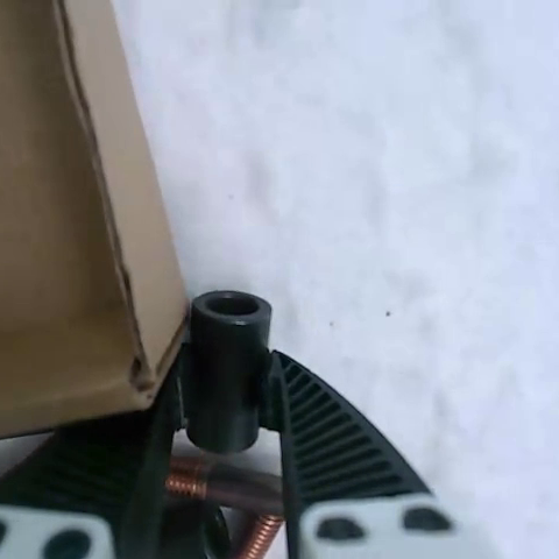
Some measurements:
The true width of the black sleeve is 0.7 inches.
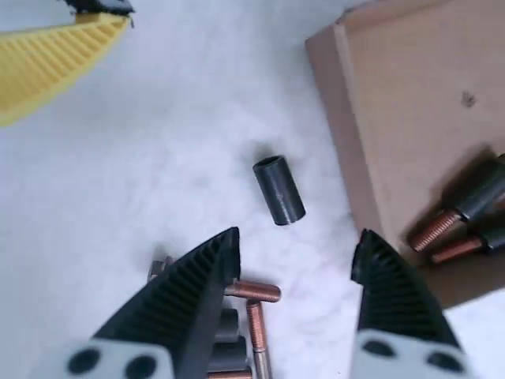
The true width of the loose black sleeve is 0.7 inches.
